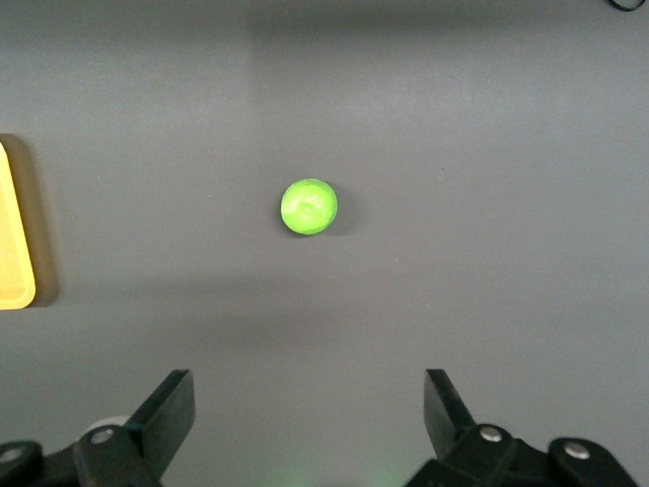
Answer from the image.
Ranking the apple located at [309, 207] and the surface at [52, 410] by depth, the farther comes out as the surface at [52, 410].
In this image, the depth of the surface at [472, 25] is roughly 51.8cm.
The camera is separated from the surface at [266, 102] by 54.5cm.
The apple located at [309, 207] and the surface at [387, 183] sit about 12.9cm from each other.
